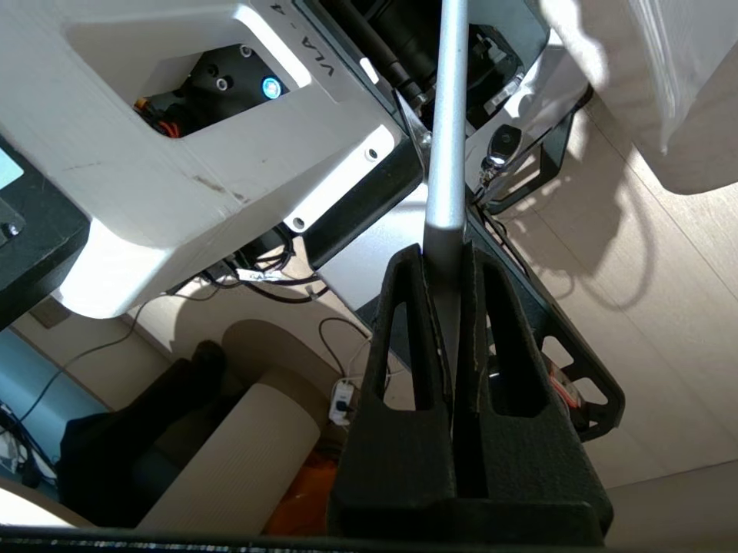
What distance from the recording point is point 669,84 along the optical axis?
7.73 inches

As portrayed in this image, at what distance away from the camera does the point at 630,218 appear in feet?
3.10

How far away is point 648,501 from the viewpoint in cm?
121.5

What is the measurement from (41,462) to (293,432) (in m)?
0.69

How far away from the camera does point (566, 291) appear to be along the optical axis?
3.574ft

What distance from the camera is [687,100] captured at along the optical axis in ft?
0.64

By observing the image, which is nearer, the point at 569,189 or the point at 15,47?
the point at 15,47

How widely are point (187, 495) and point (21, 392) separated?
557 mm

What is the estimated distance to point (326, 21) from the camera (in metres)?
0.39

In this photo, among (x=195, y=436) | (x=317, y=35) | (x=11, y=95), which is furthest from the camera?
(x=195, y=436)

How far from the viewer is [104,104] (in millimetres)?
211

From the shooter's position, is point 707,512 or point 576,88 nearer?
point 576,88

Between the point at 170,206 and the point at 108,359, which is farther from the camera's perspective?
the point at 108,359

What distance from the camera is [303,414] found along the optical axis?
146.9 cm

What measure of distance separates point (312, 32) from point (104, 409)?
4.580 feet

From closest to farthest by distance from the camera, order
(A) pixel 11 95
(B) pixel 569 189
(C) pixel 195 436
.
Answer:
(A) pixel 11 95 → (B) pixel 569 189 → (C) pixel 195 436

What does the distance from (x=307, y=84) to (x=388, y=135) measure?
0.07 metres

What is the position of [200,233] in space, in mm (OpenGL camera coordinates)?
(-69, 18, -210)

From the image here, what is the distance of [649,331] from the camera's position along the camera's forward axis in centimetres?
105.6

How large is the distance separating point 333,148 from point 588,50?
0.16 meters

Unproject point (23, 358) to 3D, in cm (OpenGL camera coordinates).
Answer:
(-93.7, -22.2, -141.2)

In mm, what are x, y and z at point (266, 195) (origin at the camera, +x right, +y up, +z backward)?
(-50, 41, -250)

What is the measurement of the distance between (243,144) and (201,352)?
56.51 inches
